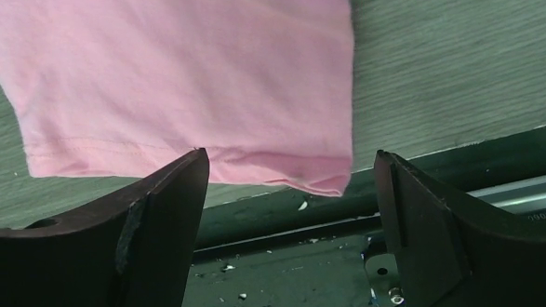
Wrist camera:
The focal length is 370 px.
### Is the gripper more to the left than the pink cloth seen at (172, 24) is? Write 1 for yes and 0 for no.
0

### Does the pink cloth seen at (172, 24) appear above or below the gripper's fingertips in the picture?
The pink cloth seen at (172, 24) appears above the gripper's fingertips in the picture.

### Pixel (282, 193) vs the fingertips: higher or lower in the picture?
Pixel (282, 193) is lower in the picture.

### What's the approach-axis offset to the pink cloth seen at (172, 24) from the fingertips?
The pink cloth seen at (172, 24): 61 mm.

